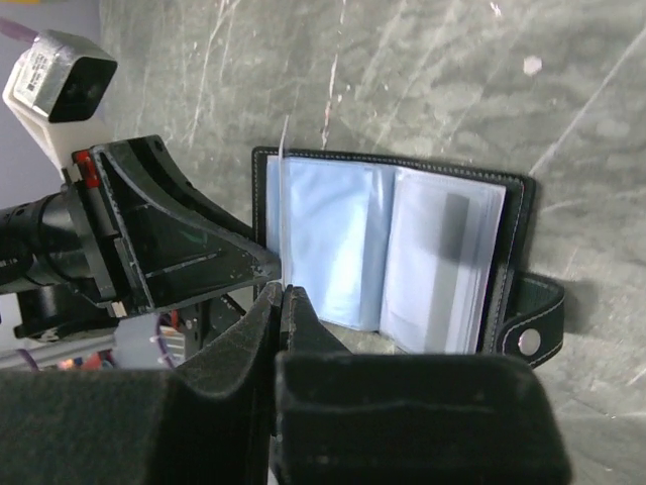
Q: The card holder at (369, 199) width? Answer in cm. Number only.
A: 9.8
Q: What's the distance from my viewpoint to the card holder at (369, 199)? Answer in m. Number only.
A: 0.237
